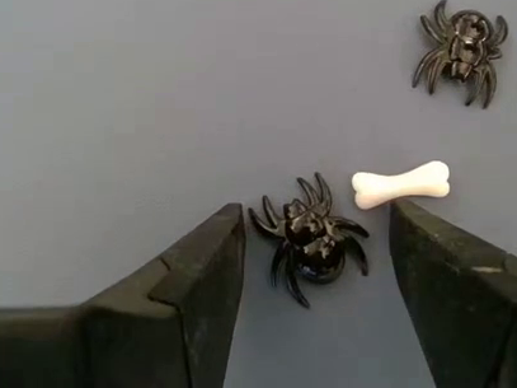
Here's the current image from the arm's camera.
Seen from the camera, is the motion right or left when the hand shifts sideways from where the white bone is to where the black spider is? Left
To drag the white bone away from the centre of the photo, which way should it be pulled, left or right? Right
